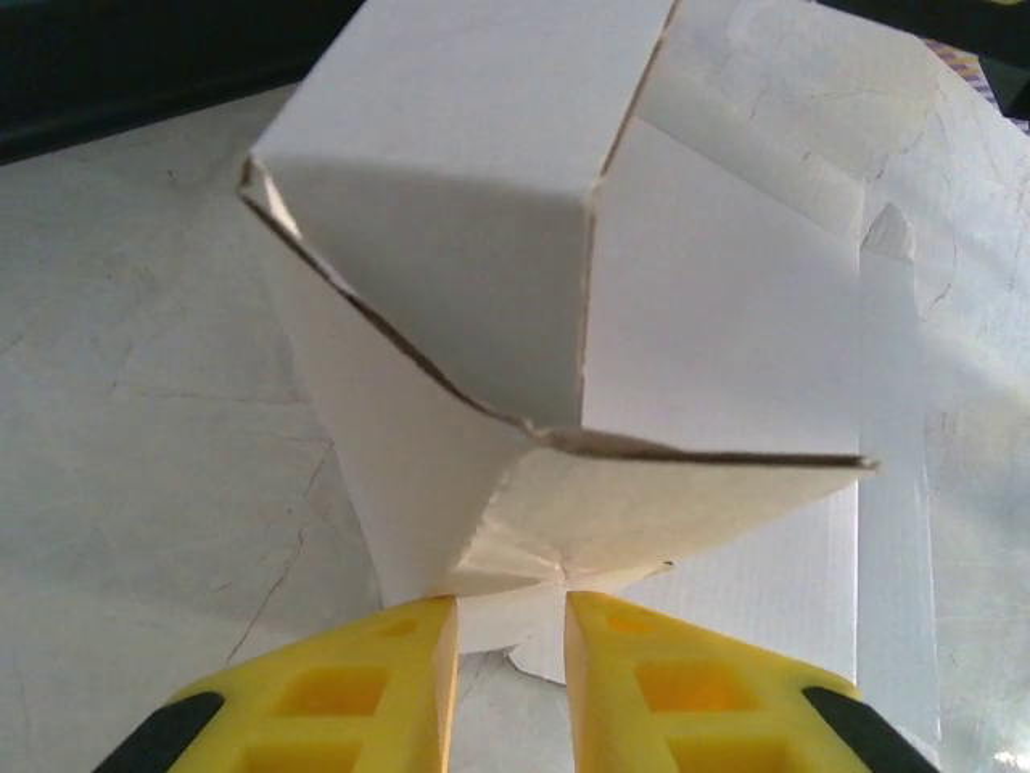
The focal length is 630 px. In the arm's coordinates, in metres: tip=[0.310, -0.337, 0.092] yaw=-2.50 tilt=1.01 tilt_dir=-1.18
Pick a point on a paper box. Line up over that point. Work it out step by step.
Paper box: at (620, 334)
Where the gripper would land: (401, 669)
Gap right in the image ~ 0.068 m
Gap up in the image ~ 0.108 m
Image right, in the arm's axes = (cos(yaw), sin(yaw)) = (cos(-2.50), sin(-2.50)) = (-0.801, -0.598)
Image up, in the arm's axes = (-sin(yaw), cos(yaw)) = (0.598, -0.801)
Move = gap right * image right + gap up * image up = 0.068 * (-0.801, -0.598) + 0.108 * (0.598, -0.801) = (0.010, -0.127) m
New position = tip + move = (0.310, -0.337) + (0.010, -0.127) = (0.320, -0.464) m
Length of the move = sqrt(0.010**2 + (-0.127)**2) = 0.127 m
Lined up before moving (within 0.02 m)? 0.127 >= 0.02, so no
